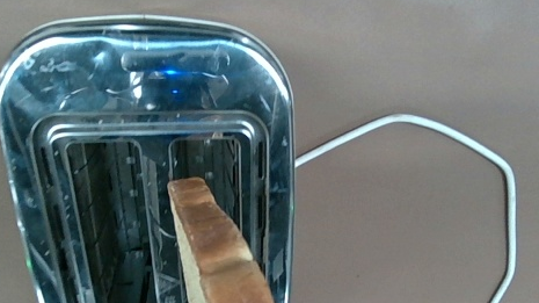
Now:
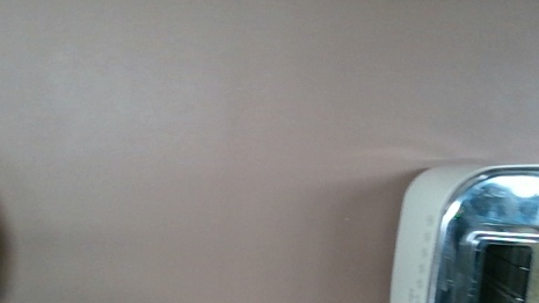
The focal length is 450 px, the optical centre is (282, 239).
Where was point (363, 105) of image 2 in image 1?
out of view
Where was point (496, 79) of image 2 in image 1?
out of view
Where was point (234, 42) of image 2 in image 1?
out of view
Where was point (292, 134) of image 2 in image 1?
out of view
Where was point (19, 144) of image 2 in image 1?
out of view
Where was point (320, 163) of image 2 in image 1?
out of view
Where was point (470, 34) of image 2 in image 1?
out of view
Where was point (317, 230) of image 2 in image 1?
out of view
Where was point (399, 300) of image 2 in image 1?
hidden
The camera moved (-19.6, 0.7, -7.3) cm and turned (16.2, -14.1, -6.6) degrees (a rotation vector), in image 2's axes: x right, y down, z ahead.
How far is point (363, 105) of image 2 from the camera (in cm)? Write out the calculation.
Same point in image 1: out of view, so can't triangulate
Estimated depth ≈ 48.9 cm
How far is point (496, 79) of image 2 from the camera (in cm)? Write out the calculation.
Same point in image 1: out of view, so can't triangulate
Estimated depth ≈ 47.5 cm
